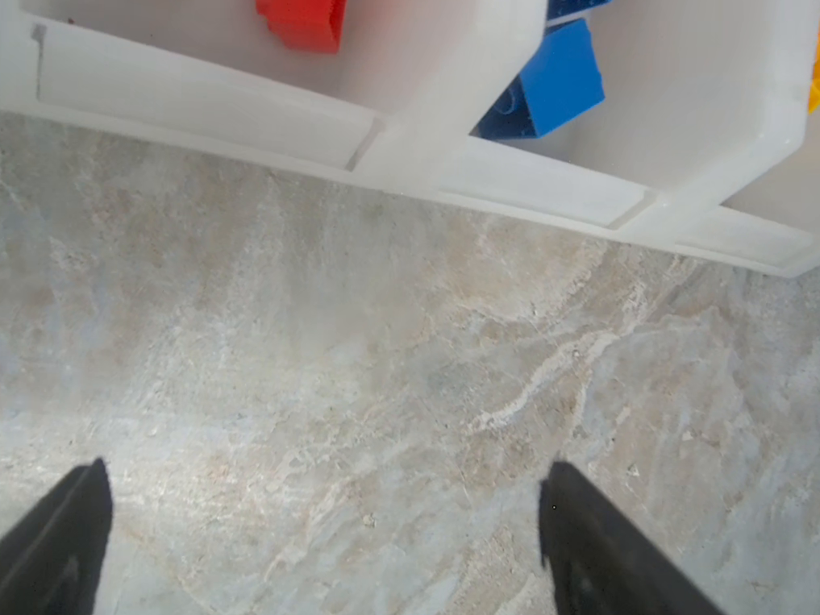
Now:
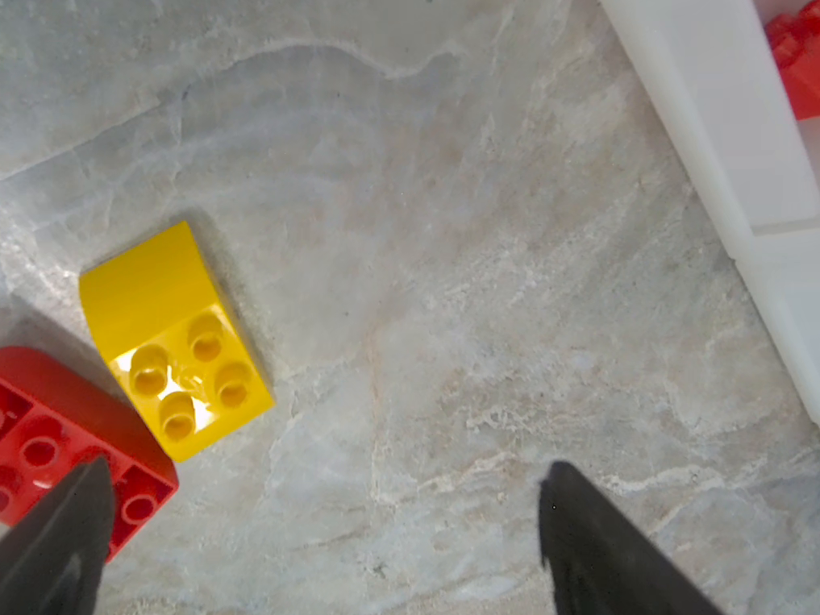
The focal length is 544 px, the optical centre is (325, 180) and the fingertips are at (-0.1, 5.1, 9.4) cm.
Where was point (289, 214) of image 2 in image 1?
out of view
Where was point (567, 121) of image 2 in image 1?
[141, 185]
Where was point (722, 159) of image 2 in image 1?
[256, 146]
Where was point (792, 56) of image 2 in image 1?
[275, 2]
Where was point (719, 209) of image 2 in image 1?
[304, 171]
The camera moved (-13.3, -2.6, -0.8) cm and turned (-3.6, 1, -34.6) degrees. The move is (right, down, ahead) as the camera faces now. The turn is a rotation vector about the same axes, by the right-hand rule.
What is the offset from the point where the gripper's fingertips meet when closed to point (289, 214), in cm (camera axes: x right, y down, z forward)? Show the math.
Match in image 1: out of view, so can't triangulate
Estimated depth ≈ 16.3 cm
Right of the camera = (x − centre x) × depth ÷ focal length = (289 − 325) × 16.3 ÷ 544 = -1.1 cm
Down from the camera = (y − centre y) × depth ÷ focal length = (214 − 180) × 16.3 ÷ 544 = 1.0 cm
Offset = (right, down, depth) − fingertips = (-1.1, 1.0, 16.3) − (-0.1, 5.1, 9.4) = (-1.0, -4.1, 6.9) cm
Between the fingers? no
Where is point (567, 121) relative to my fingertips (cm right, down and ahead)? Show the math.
Match in image 1: (141, 185)
Lens distortion: small
Corrected for the turn = (141, 185) rotated by (3.6, -1, 34.6) degrees = (170, 43)
Parallax in x = 170 − 567 = -397 px
Pixels from centre = 170 − 325 = -155 px
Depth = (focal length × move right − pixels from centre × move ahead) ÷ parallax = (544 × (-13.3) − (-155) × (-0.8)) ÷ (-397) = (-7235.2 − 124) ÷ (-397) = -7359.2 ÷ (-397) = 18.5 cm
Right of the camera = (x − centre x) × depth ÷ focal length = (567 − 325) × 18.5 ÷ 544 = 8.2 cm
Down from the camera = (y − centre y) × depth ÷ focal length = (121 − 180) × 18.5 ÷ 544 = -2.0 cm
Offset = (right, down, depth) − fingertips = (8.2, -2.0, 18.5) − (-0.1, 5.1, 9.4) = (8.3, -7.1, 9.1) cm
Between the fingers? no
